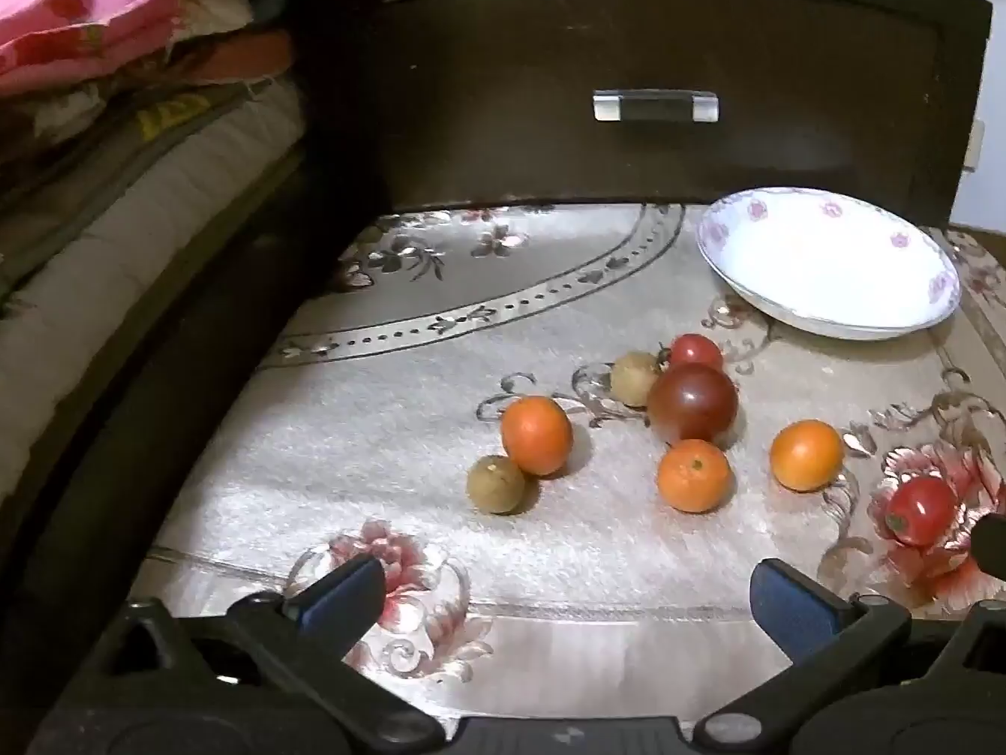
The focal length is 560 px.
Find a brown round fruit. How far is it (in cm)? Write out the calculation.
Pixel: (694, 400)
Edge pixels: (646, 405), (738, 400)
Apparent span = √((738 − 646)² + (405 − 400)²) = 92 px
Real span ≈ 4.1 cm
Depth = focal length × real span ÷ apparent span = 560 × 4.1 ÷ 92 = 25.0 cm
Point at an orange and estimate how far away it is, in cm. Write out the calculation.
Pixel: (694, 471)
Edge pixels: (659, 464), (729, 488)
Apparent span = √((729 − 659)² + (488 − 464)²) = 74 px
Real span ≈ 3.1 cm
Depth = focal length × real span ÷ apparent span = 560 × 3.1 ÷ 74 = 23.5 cm
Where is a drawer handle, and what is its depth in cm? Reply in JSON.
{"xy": [610, 105], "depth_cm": 34.8}
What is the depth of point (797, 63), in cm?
31.7
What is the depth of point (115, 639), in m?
0.065
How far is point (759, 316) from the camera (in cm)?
32.6
